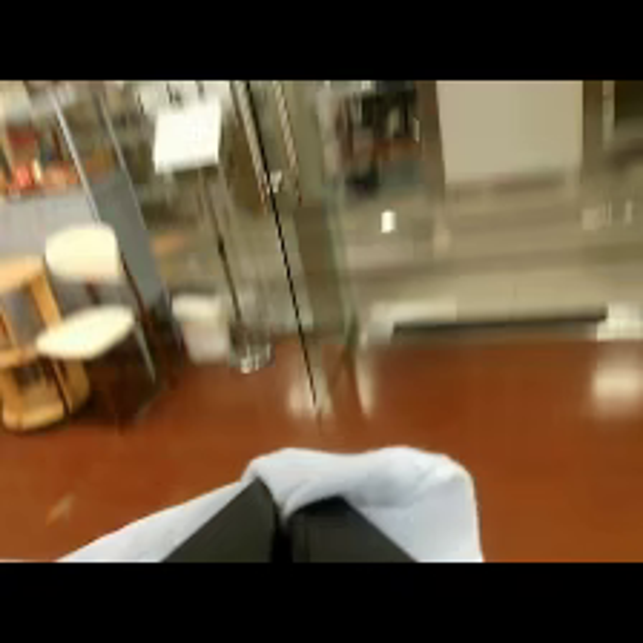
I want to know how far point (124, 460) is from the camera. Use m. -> 1.20
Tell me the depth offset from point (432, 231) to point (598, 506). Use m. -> -0.43
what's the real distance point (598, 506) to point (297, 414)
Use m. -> 0.52
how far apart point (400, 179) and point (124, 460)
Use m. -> 0.75
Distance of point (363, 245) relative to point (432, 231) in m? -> 0.14
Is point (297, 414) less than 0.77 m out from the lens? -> no
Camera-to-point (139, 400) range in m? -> 1.37
